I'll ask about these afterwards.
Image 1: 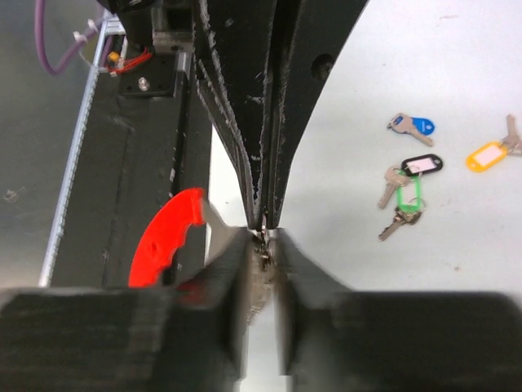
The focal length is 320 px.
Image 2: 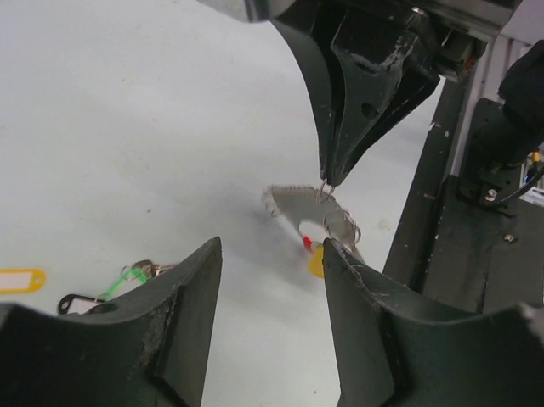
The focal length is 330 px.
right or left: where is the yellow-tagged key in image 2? Left.
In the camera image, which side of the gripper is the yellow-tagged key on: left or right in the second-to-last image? Right.
